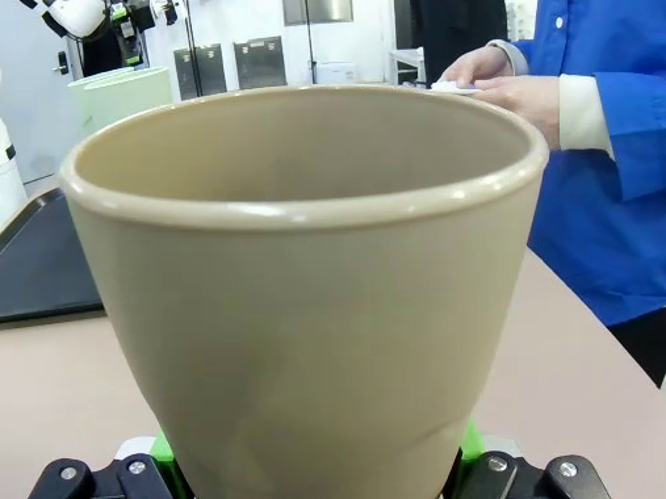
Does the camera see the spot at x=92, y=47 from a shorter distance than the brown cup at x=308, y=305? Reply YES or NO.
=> NO
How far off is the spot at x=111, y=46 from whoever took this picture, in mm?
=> About 3487mm
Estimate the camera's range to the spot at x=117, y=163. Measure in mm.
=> About 89mm
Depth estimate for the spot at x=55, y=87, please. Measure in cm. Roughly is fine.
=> About 359cm
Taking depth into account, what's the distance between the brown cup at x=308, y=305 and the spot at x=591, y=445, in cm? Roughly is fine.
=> About 22cm
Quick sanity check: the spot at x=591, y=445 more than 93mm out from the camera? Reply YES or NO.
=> YES
